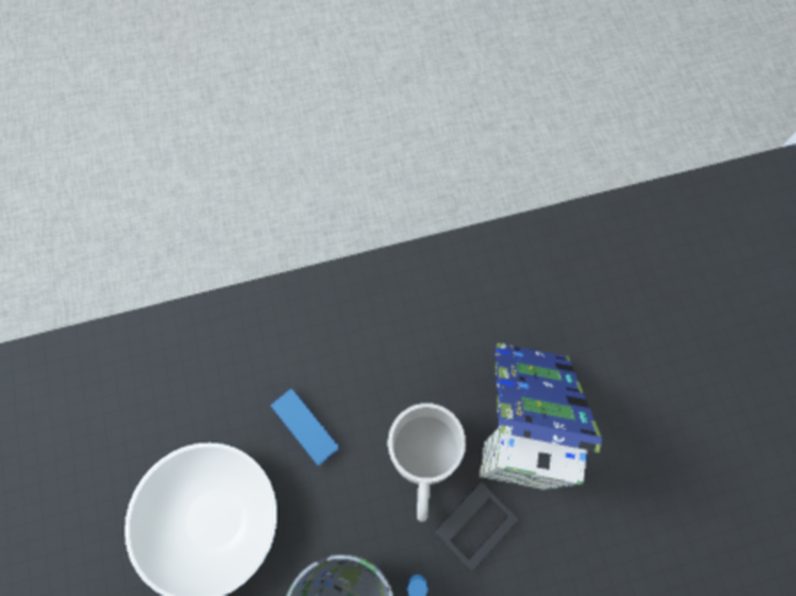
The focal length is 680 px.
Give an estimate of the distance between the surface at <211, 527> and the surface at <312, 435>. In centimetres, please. 13.8 centimetres
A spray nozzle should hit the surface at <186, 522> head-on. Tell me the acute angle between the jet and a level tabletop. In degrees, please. 87°
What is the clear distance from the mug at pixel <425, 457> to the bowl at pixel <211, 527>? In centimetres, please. 12.2 centimetres
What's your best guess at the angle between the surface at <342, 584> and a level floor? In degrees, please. 1°
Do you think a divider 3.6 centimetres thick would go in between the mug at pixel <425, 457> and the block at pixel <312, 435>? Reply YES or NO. YES
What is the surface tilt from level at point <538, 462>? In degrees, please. 0°
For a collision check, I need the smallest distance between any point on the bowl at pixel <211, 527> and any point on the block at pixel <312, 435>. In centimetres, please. 5.1 centimetres
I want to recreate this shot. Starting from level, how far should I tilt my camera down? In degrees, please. 73°
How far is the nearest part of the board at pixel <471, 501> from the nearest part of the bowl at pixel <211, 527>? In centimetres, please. 16.2 centimetres
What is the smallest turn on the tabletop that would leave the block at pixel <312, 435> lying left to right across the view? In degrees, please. 50°
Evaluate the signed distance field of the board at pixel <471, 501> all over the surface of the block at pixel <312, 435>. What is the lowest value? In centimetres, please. 13.3 centimetres
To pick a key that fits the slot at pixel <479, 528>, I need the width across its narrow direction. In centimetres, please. 2.7 centimetres
